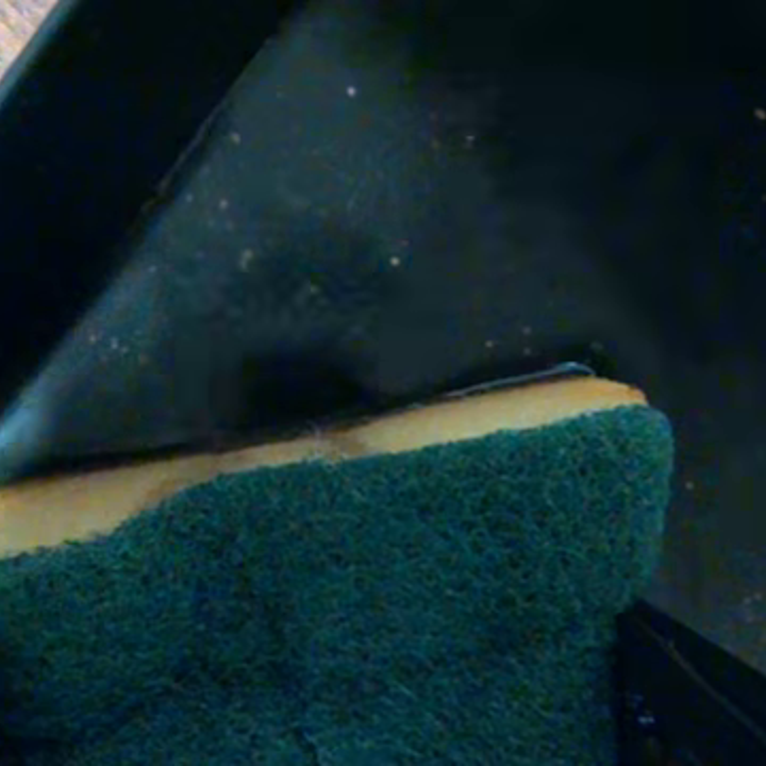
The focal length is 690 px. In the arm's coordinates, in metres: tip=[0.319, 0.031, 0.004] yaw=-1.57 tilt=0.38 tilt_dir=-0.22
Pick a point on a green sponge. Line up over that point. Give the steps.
Green sponge: at (341, 613)
Spot straight below the gripper: (308, 628)
Offset right in the picture ≈ 0.003 m
Offset up in the picture ≈ 0.009 m
Picture right, in the arm's axes = (cos(yaw), sin(yaw)) = (cos(-1.57), sin(-1.57)) = (0.001, -1.000)
Picture up, in the arm's axes = (-sin(yaw), cos(yaw)) = (1.000, 0.001)
Move = offset right × picture right + offset up × picture up = 0.003 × (0.001, -1.000) + 0.009 × (1.000, 0.001) = (0.009, -0.003) m
New position = tip + move = (0.319, 0.031) + (0.009, -0.003) = (0.328, 0.028) m
Length of the move = √(0.009² + (-0.003)²) = 0.009 m
Lined up to begin with (within 0.02 m)? 0.009 < 0.02, so yes
